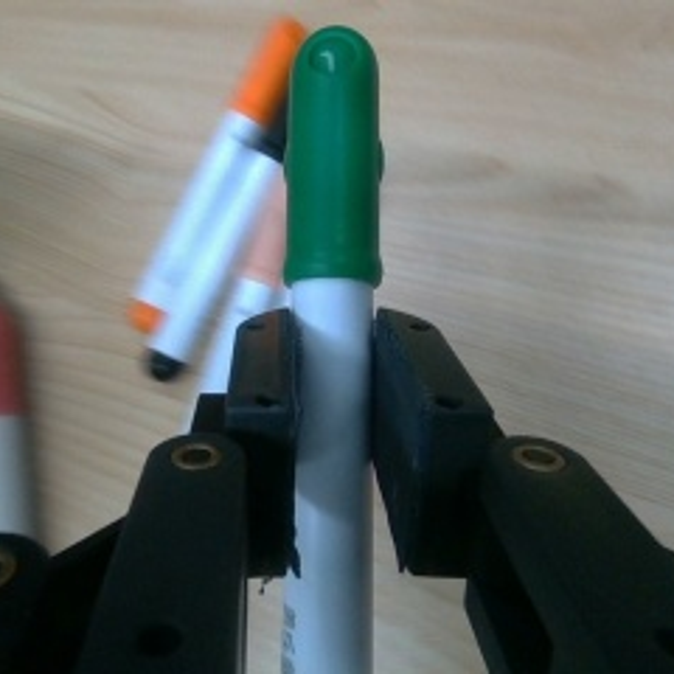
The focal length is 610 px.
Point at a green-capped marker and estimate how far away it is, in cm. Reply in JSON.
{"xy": [332, 212], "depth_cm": 9.3}
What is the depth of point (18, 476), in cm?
21.9
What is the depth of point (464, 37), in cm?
23.0
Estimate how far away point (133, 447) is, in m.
0.223
